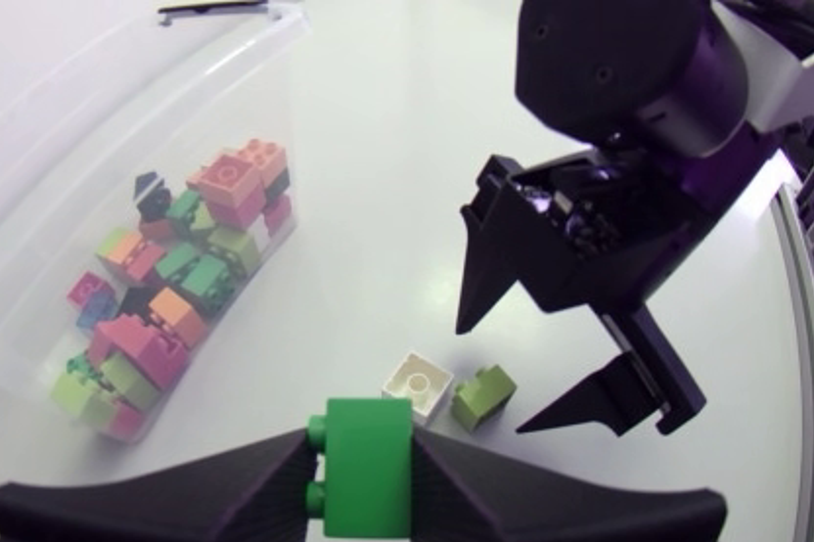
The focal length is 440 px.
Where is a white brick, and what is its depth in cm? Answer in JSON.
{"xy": [417, 384], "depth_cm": 26.0}
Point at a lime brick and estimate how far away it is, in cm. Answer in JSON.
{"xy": [488, 398], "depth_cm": 24.0}
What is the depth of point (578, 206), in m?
0.142
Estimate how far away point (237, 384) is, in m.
0.290
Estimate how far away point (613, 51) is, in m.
0.089
